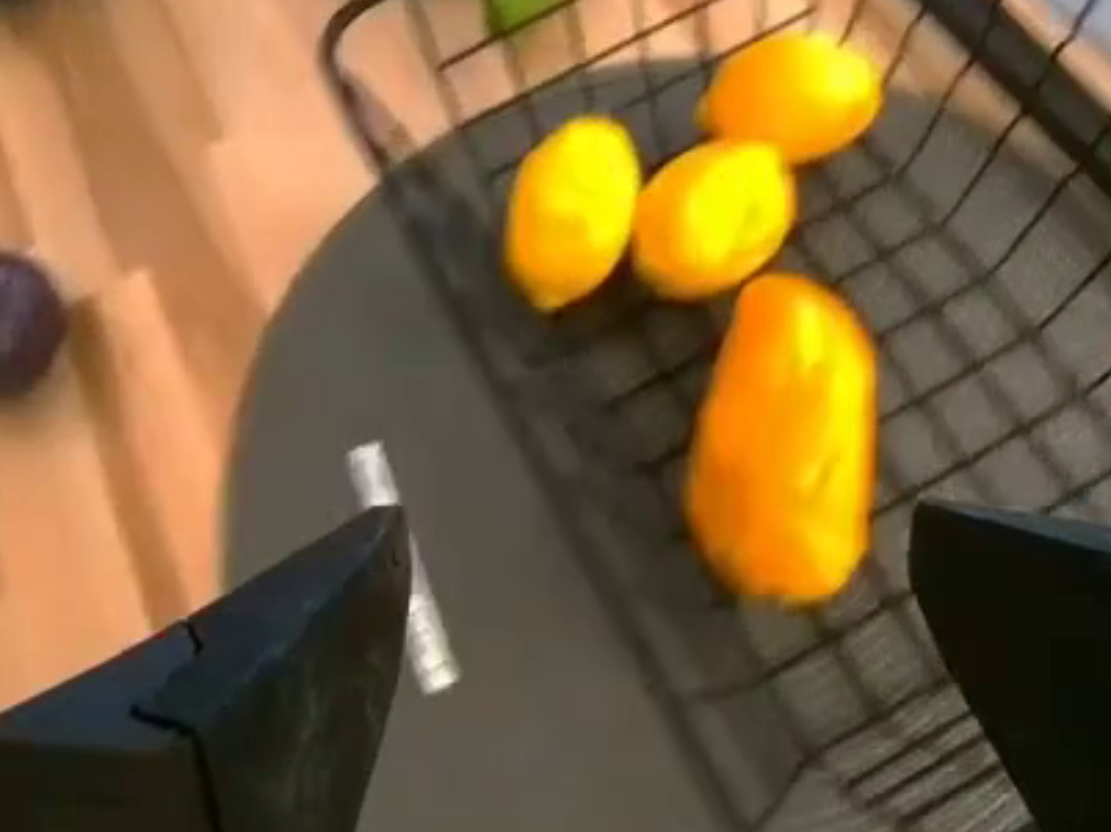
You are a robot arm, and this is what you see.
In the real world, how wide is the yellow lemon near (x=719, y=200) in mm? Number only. 58
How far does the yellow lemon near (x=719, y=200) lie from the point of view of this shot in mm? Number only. 325
